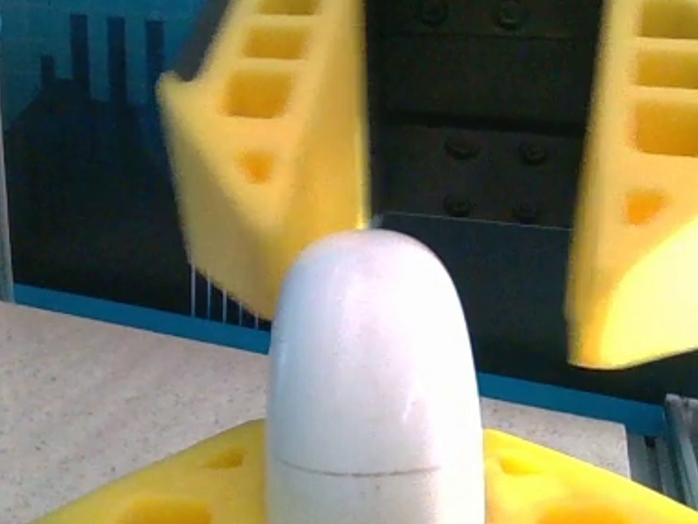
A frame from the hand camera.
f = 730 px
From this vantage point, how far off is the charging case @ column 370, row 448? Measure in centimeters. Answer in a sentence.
Measured from the camera, the charging case @ column 370, row 448 is 6.0 centimeters away.
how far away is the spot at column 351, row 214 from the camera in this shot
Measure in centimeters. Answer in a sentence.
The range from the camera to the spot at column 351, row 214 is 12.8 centimeters.
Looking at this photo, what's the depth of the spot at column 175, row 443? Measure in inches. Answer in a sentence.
The estimated depth of the spot at column 175, row 443 from the camera is 21.9 inches.
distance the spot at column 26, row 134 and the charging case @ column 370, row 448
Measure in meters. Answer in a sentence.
Measured in 3D, the distance from the spot at column 26, row 134 to the charging case @ column 370, row 448 is 0.807 meters.
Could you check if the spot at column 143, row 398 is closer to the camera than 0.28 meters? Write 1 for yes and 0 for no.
0
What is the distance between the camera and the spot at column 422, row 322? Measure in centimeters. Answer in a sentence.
The spot at column 422, row 322 sits 6.5 centimeters from the camera.
